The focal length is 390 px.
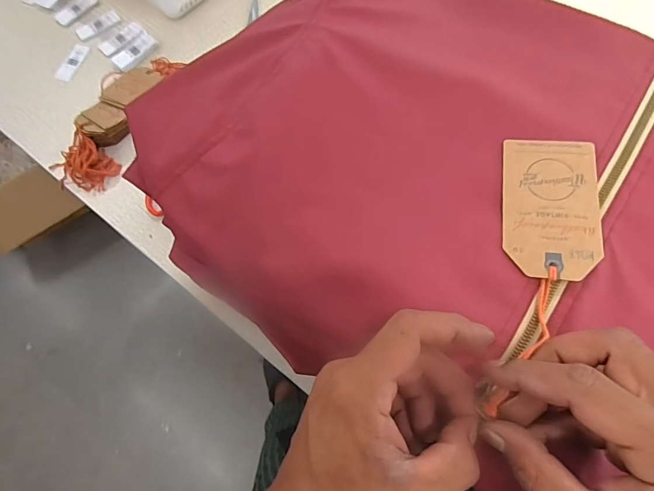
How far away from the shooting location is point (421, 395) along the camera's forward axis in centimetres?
23.0

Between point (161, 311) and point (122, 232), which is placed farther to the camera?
point (161, 311)

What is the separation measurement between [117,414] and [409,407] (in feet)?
4.043

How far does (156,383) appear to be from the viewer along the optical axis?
4.038 ft

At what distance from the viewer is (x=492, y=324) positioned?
0.236m

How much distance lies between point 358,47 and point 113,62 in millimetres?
588

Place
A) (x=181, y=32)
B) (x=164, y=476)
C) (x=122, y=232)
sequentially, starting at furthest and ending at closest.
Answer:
(x=164, y=476) → (x=181, y=32) → (x=122, y=232)

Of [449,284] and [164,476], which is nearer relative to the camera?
[449,284]

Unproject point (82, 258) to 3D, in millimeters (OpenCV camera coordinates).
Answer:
(-887, 46, 1415)

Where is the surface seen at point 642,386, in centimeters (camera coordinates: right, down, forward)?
(14.1, 6.3, 17.4)

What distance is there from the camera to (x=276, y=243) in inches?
10.32

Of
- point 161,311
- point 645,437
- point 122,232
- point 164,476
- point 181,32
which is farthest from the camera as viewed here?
point 161,311

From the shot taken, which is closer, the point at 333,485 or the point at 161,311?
the point at 333,485

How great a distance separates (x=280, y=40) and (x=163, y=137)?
12.1 centimetres

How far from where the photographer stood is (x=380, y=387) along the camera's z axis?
7.23 inches

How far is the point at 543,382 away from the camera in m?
0.178

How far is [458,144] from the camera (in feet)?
0.935

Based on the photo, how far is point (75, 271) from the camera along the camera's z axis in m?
1.394

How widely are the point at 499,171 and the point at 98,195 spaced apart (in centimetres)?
61.3

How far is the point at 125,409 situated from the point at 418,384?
1.234m

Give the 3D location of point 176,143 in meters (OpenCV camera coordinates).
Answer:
(-0.114, -0.077, 0.296)

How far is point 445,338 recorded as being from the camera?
0.642ft

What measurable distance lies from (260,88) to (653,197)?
288mm
